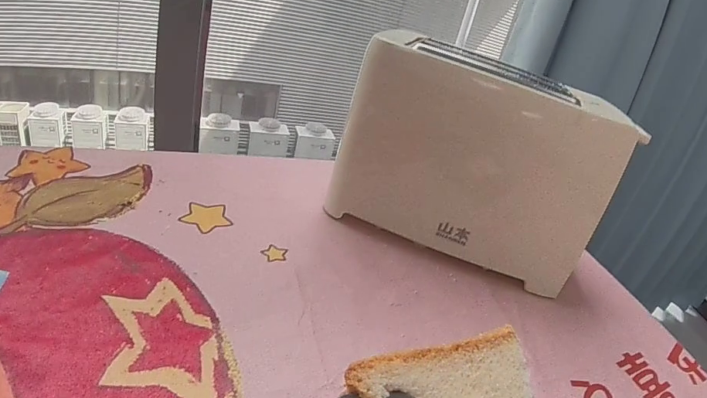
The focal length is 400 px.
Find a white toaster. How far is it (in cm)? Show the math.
Location: (494, 164)
Edge pixels: (350, 112), (605, 209)
Size in pixels = √((605 − 350)² + (209 − 112)²) = 273 px
True size ≈ 21.3 cm
Depth = focal length × true size / size in pixels = 400 × 21.3 / 273 = 31.2 cm
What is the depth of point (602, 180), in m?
0.276
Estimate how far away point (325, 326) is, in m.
0.246
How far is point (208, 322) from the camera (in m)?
0.225
